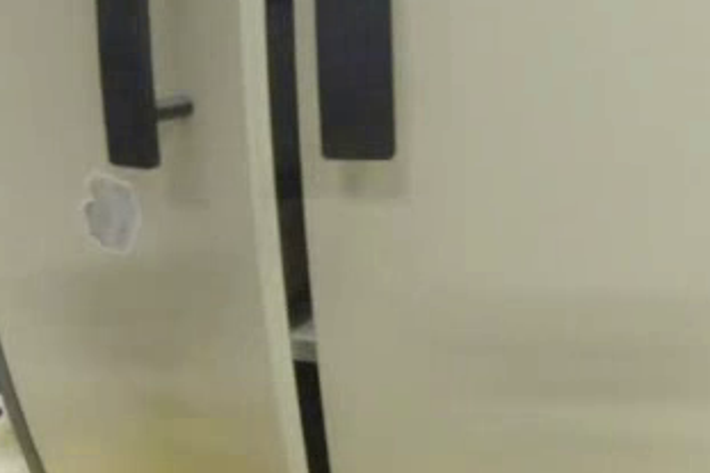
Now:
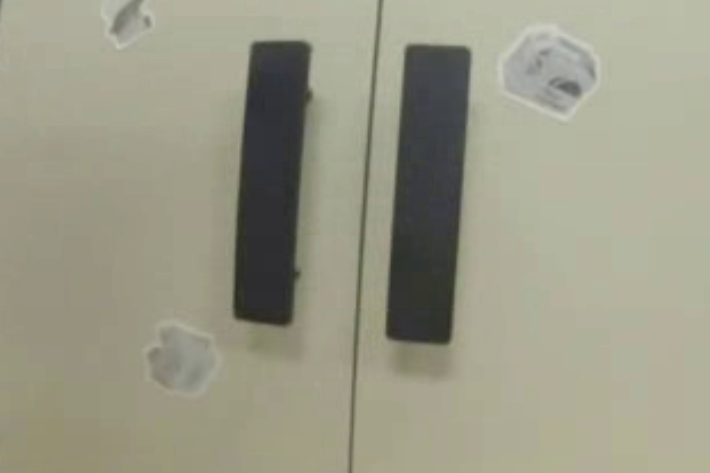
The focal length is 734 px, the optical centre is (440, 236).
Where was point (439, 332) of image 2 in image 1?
[383, 146]
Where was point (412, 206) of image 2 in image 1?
[334, 9]
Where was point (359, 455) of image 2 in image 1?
[323, 291]
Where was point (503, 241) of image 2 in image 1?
[447, 41]
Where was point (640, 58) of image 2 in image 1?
out of view
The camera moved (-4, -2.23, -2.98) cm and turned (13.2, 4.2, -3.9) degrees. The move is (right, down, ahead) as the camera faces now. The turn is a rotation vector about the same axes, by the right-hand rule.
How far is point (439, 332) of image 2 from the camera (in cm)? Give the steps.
Same point in image 1: (383, 146)
Lens distortion: too large to triangulate
Estimated depth ≈ 28.9 cm
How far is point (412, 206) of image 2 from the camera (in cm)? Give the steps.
Same point in image 1: (334, 9)
Lens distortion: too large to triangulate
Estimated depth ≈ 28.5 cm
